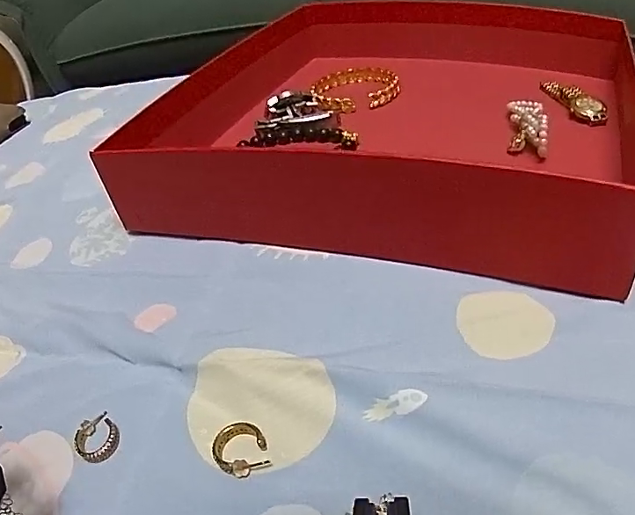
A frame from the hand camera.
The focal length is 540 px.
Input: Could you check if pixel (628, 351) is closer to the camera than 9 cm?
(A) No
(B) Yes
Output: A
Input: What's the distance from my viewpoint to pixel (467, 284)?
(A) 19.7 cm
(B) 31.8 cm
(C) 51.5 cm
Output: A
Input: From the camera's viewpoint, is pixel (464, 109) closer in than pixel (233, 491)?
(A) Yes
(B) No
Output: B
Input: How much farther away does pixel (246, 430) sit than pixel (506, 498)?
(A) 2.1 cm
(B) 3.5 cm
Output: B
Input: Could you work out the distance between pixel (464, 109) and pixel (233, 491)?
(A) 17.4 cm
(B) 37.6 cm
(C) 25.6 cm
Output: C
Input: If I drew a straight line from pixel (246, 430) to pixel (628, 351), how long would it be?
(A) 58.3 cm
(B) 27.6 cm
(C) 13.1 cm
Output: C
